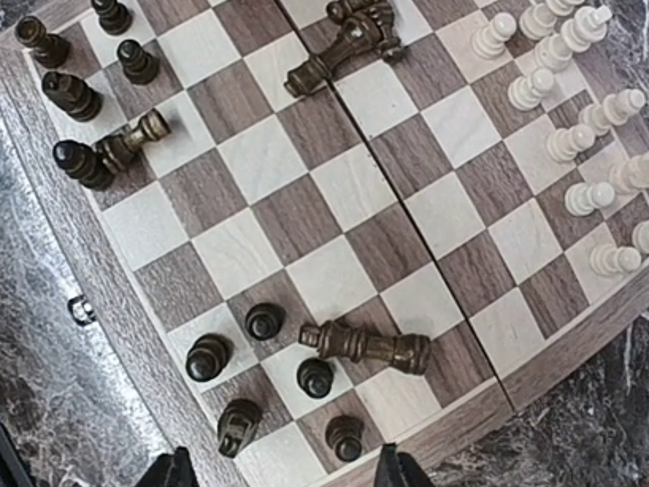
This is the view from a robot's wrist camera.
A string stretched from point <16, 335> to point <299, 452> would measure 6.0 inches.
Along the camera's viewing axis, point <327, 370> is 8.9 inches out.
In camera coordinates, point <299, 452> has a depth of 9.1 inches.
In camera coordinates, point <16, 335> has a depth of 9.7 inches.
